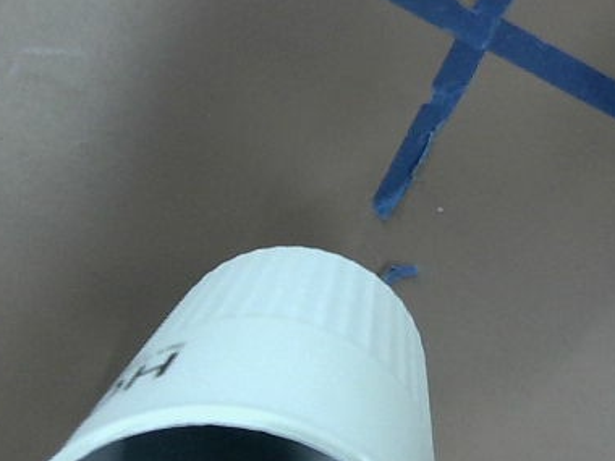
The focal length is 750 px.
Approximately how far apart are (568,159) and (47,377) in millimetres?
185

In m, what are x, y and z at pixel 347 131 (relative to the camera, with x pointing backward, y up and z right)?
(-0.233, 0.030, 0.012)

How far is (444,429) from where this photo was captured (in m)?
0.26

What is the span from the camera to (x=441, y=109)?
230 millimetres

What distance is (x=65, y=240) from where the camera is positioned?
244 millimetres

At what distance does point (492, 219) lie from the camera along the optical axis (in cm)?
23.7

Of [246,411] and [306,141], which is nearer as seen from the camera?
[246,411]

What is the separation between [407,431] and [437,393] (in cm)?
11.3

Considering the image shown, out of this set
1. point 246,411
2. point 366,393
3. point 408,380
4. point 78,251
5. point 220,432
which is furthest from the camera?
point 78,251

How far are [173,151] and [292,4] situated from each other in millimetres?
56

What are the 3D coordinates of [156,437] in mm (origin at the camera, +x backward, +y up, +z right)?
(-193, -53, -39)

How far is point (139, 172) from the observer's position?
23.8 cm

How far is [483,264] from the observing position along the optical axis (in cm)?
24.1

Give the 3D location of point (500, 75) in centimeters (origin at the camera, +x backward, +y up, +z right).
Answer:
(-22.7, 4.7, 5.8)

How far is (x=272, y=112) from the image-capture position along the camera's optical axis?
232mm

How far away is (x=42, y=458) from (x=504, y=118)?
193 mm

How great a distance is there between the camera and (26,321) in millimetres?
251

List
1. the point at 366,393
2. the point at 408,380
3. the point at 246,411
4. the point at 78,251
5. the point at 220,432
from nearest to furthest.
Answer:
the point at 246,411
the point at 366,393
the point at 408,380
the point at 220,432
the point at 78,251

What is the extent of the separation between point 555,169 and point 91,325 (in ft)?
0.52

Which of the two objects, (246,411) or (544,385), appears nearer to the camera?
(246,411)

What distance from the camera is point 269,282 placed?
17.5cm

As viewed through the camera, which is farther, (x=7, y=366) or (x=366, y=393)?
(x=7, y=366)

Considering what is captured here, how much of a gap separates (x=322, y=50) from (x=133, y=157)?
0.217ft
